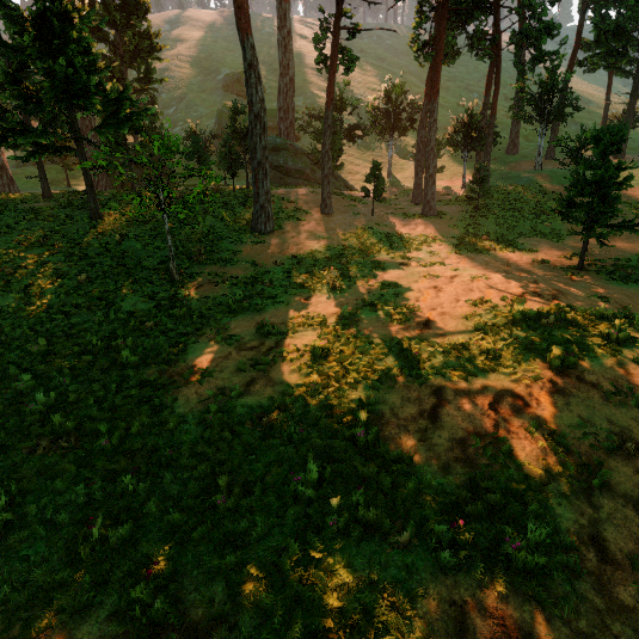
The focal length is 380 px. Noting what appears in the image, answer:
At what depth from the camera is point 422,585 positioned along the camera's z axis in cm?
483

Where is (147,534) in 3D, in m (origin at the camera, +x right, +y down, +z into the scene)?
(-2.41, 3.02, 5.75)

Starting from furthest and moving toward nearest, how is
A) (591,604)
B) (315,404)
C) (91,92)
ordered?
(91,92), (315,404), (591,604)

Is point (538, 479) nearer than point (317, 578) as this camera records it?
No

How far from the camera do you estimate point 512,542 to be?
5042mm

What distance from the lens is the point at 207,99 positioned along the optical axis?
52.5 metres

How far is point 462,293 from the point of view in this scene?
1336cm

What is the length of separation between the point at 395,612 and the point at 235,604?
1.89m

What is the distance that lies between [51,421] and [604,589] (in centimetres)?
954

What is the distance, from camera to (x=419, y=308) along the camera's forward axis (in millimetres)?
12375

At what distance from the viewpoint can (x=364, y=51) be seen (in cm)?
6894

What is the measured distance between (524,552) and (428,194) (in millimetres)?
25270

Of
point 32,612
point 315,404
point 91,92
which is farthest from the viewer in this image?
point 91,92

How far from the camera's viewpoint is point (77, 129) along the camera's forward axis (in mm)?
17205

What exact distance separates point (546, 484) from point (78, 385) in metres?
9.98

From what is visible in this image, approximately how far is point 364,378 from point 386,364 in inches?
27.7

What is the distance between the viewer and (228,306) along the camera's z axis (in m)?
13.8

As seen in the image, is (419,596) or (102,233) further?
(102,233)

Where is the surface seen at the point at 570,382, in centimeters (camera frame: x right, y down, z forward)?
(541, 135, 800)

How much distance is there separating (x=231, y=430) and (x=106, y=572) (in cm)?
273

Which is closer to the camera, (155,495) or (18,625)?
(18,625)

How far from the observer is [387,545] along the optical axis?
208 inches

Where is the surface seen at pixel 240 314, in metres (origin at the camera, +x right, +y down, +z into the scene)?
(-2.66, -0.21, 13.27)
